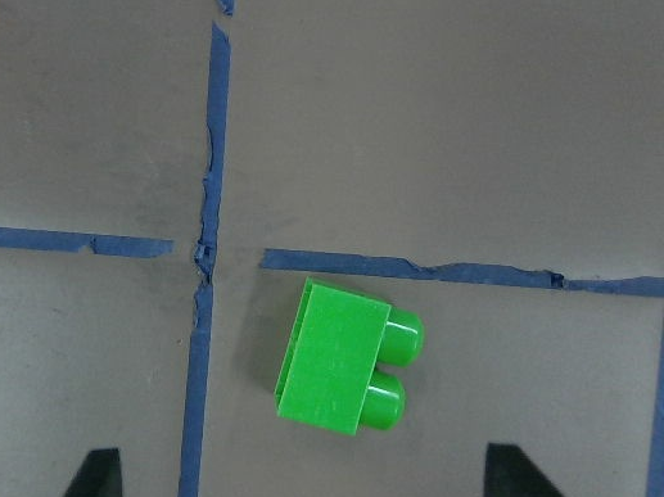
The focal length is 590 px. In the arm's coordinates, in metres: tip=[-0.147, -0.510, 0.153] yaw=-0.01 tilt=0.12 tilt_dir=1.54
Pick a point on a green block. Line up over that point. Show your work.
Green block: pixel (332, 387)
Spot straight below the gripper: (283, 380)
Offset right in the image ~ 0.022 m
Offset up in the image ~ -0.003 m
Image right, in the arm's axes = (cos(yaw), sin(yaw)) = (cos(-0.01), sin(-0.01)) = (1.000, -0.010)
Image up, in the arm's axes = (-sin(yaw), cos(yaw)) = (0.010, 1.000)
Move = offset right * image right + offset up * image up = 0.022 * (1.000, -0.010) + (-0.003) * (0.010, 1.000) = (0.022, -0.003) m
New position = tip + move = (-0.147, -0.510) + (0.022, -0.003) = (-0.125, -0.513) m
Length of the move = sqrt(0.022**2 + (-0.003)**2) = 0.022 m
Lined up before the move (within 0.02 m)? 0.022 >= 0.02, so no
